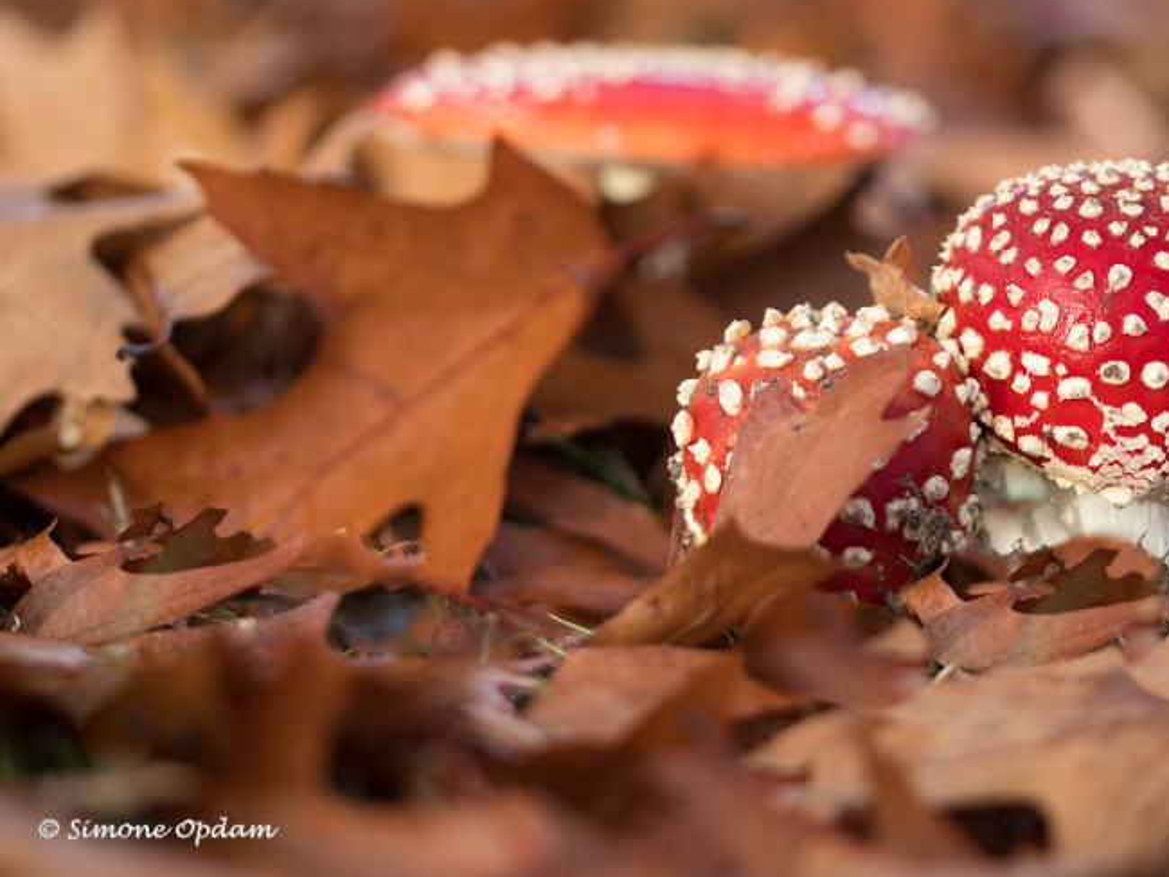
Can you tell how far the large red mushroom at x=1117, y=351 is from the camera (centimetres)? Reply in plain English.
The distance between the camera and the large red mushroom at x=1117, y=351 comes out to 29.9 cm.
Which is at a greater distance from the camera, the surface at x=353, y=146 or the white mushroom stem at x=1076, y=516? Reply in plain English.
When the surface at x=353, y=146 and the white mushroom stem at x=1076, y=516 are compared by camera distance, the farther is the surface at x=353, y=146.
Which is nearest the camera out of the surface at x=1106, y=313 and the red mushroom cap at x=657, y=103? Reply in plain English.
In this photo, of the surface at x=1106, y=313 and the red mushroom cap at x=657, y=103, the one closer to the camera is the surface at x=1106, y=313.
